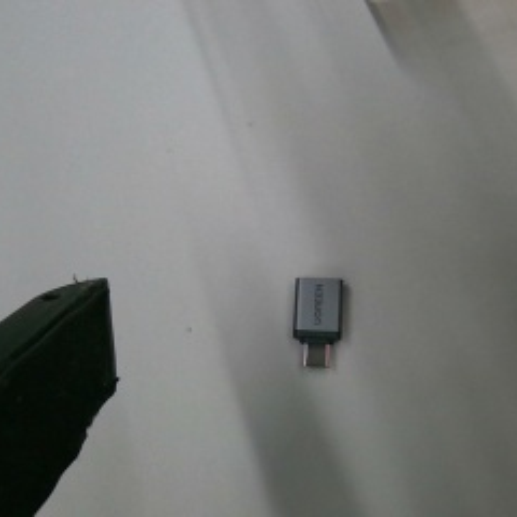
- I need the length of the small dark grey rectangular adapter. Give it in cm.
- 2.7 cm.
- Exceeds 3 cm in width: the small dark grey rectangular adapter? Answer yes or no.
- No.
